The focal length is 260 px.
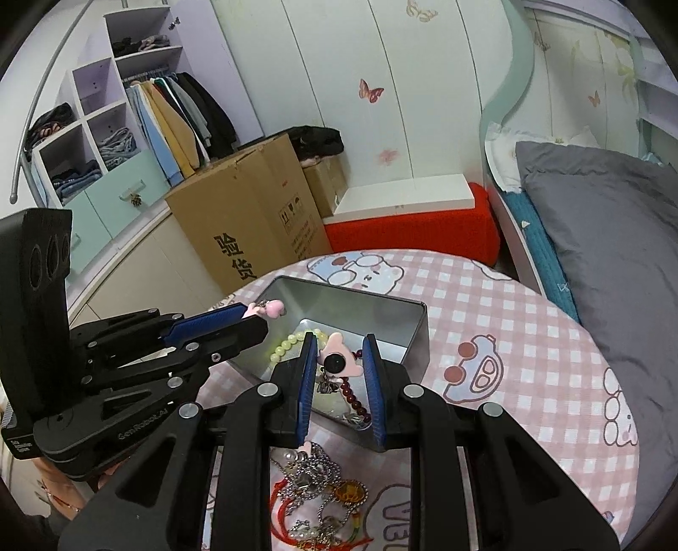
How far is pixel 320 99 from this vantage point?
1.078 metres

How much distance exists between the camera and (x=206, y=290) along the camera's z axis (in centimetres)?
106.1

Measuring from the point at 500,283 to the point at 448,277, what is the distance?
0.191 feet

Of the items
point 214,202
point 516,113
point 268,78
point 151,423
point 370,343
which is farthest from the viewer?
point 268,78

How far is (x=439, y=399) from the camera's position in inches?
2.82

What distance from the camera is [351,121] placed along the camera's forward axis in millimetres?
1131

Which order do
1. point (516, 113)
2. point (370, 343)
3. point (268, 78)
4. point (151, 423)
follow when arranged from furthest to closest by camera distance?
point (268, 78) > point (516, 113) > point (370, 343) > point (151, 423)

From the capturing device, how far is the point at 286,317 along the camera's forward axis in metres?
0.260

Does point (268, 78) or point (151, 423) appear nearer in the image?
point (151, 423)

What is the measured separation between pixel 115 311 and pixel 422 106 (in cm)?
151.1

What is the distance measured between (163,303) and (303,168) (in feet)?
2.585

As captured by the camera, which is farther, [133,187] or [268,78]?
[268,78]

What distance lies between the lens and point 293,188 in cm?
91.3

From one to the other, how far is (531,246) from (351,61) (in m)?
1.076

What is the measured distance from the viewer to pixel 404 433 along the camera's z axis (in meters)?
0.064

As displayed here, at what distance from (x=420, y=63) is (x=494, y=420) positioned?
1.303 meters

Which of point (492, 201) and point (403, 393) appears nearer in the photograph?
point (403, 393)

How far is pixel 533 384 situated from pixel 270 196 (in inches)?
31.90

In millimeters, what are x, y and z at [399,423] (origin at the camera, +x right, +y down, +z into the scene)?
(18, 44, 68)

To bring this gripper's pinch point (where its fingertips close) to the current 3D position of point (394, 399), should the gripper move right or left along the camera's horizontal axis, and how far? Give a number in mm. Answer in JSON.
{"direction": "right", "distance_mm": 17}

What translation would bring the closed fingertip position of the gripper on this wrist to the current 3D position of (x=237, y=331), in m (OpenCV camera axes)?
(-0.056, -0.006, 0.006)

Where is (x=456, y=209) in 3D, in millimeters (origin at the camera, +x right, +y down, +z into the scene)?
(490, -275, 985)

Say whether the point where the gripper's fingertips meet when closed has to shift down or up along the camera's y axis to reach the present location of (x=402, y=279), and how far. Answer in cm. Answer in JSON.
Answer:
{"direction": "up", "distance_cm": 3.2}

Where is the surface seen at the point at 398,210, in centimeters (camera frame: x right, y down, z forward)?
(26.1, -28.2, 107.7)

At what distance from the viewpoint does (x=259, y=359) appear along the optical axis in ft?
0.762

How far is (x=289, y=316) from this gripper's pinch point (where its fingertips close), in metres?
0.144

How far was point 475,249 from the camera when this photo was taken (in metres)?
1.033
